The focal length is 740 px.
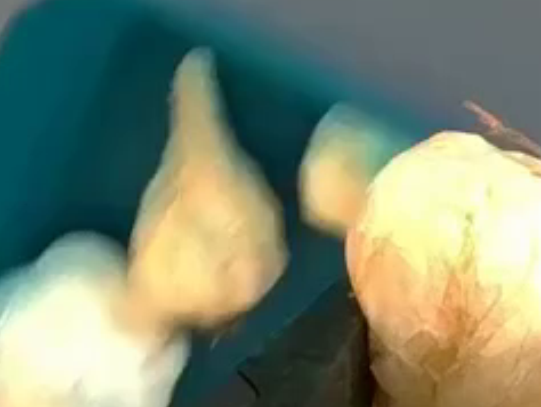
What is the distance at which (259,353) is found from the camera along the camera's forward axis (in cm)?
8.0

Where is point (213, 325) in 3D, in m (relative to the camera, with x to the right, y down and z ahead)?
(-0.014, 0.032, 0.203)

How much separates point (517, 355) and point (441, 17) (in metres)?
0.141

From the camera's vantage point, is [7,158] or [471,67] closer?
[7,158]

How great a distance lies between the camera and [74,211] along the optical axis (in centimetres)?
21.6

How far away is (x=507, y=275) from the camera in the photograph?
0.081 metres

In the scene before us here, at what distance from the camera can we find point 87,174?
213mm

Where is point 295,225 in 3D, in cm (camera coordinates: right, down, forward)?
(0.8, 0.6, 22.1)

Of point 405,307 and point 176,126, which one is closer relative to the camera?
point 405,307

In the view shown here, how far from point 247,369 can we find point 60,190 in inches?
5.70

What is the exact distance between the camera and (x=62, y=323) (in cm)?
19.8

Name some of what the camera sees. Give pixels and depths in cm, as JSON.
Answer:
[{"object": "blue basket", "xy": [5, 197], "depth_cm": 18.5}]

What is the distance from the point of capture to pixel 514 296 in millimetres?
80

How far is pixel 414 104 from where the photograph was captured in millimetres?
213

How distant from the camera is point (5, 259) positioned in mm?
204

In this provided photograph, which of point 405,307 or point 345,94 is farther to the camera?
point 345,94

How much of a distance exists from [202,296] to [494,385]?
0.114 meters

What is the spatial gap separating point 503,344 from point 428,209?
19 mm
